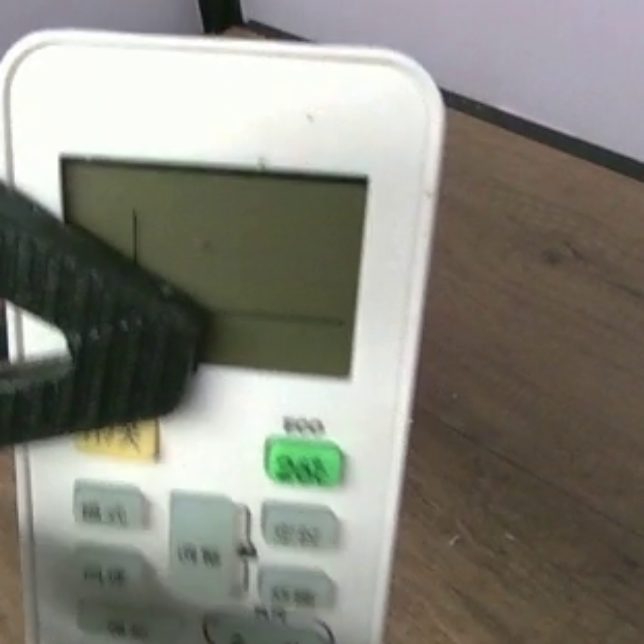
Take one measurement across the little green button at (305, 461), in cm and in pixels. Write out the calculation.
Real span ≈ 1.1 cm
Opposite edges: (265, 459), (343, 464)
Span in the image = √((343 − 265)² + (464 − 459)²) = 78 px
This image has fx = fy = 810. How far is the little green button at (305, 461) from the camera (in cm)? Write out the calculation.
Distance from the camera = focal length × real span ÷ span in the image = 810 × 1.1 ÷ 78 = 11.4 cm
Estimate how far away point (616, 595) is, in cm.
33.4
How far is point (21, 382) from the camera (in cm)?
10.5
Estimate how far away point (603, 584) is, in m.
0.338
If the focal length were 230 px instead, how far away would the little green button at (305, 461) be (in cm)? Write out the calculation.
Distance from the camera = focal length × real span ÷ span in the image = 230 × 1.1 ÷ 78 = 3.2 cm
